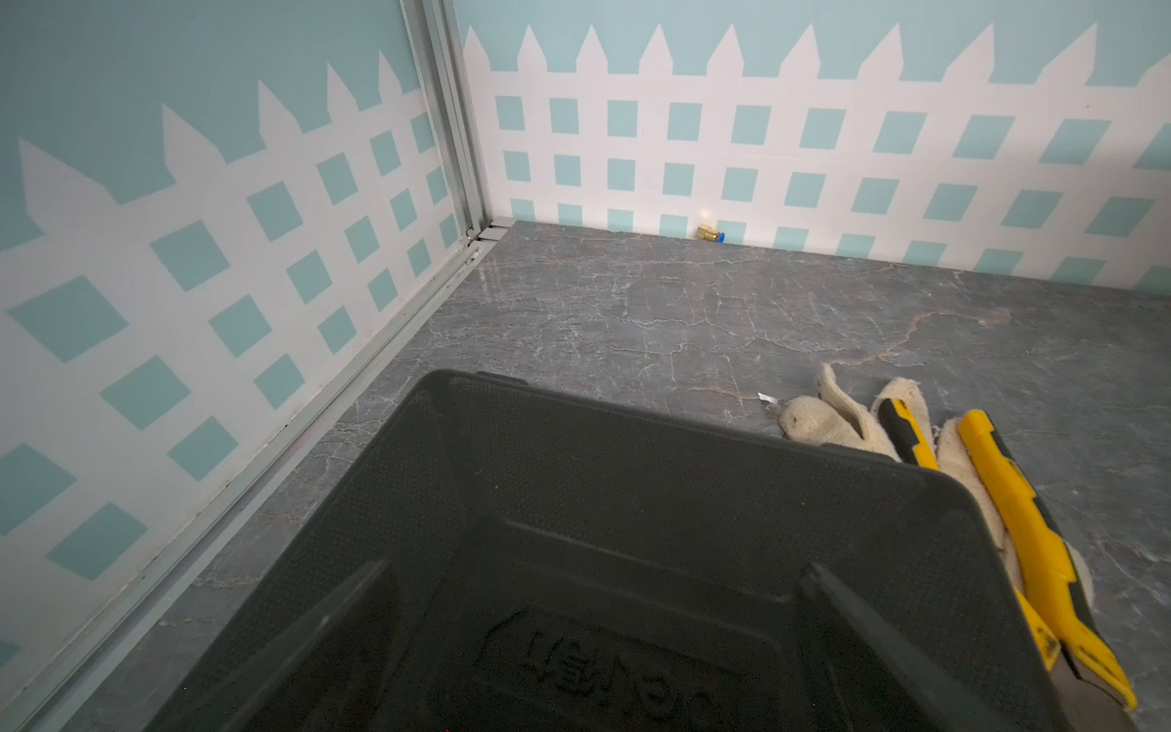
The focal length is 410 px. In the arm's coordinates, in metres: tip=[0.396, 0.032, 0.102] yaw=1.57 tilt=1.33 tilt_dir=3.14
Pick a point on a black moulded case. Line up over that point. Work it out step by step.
Black moulded case: pixel (633, 507)
Spot straight below the gripper: (594, 632)
Offset right in the picture ≈ 0.014 m
Offset up in the picture ≈ 0.035 m
Picture right, in the arm's axes = (cos(yaw), sin(yaw)) = (cos(1.57), sin(1.57)) = (0.001, 1.000)
Picture up, in the arm's axes = (-sin(yaw), cos(yaw)) = (-1.000, 0.001)
Move = offset right × picture right + offset up × picture up = 0.014 × (0.001, 1.000) + 0.035 × (-1.000, 0.001) = (-0.035, 0.014) m
Goal = tip + move = (0.396, 0.032) + (-0.035, 0.014) = (0.361, 0.046) m
Distance to move = √((-0.035)² + 0.014²) = 0.038 m
Lined up before the move (within 0.02 m)? 0.038 ≥ 0.02, so no
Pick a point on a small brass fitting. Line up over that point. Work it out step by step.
Small brass fitting: pixel (704, 230)
Spot straight below the gripper: (594, 632)
Offset right in the picture ≈ 0.120 m
Offset up in the picture ≈ 0.365 m
Picture right, in the arm's axes = (cos(yaw), sin(yaw)) = (cos(1.57), sin(1.57)) = (0.001, 1.000)
Picture up, in the arm's axes = (-sin(yaw), cos(yaw)) = (-1.000, 0.001)
Move = offset right × picture right + offset up × picture up = 0.120 × (0.001, 1.000) + 0.365 × (-1.000, 0.001) = (-0.365, 0.120) m
Goal = tip + move = (0.396, 0.032) + (-0.365, 0.120) = (0.031, 0.152) m
Distance to move = √((-0.365)² + 0.120²) = 0.384 m
Lined up before the move (within 0.02 m)? 0.384 ≥ 0.02, so no
